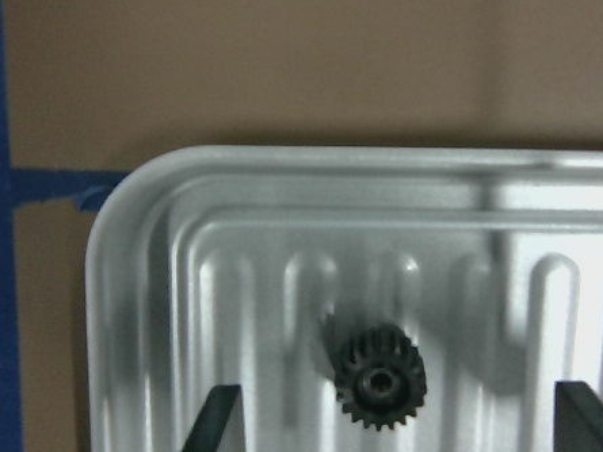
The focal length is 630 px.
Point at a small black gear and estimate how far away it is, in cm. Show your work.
Position in the image: (381, 385)
Edges: (370, 329), (390, 428)
Size in pixels = √((390 − 370)² + (428 − 329)²) = 101 px
True size ≈ 2.3 cm
Depth = focal length × true size ÷ size in pixels = 630 × 2.3 ÷ 101 = 14.3 cm
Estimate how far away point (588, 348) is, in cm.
15.6
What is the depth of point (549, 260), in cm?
15.2
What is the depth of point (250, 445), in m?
0.157
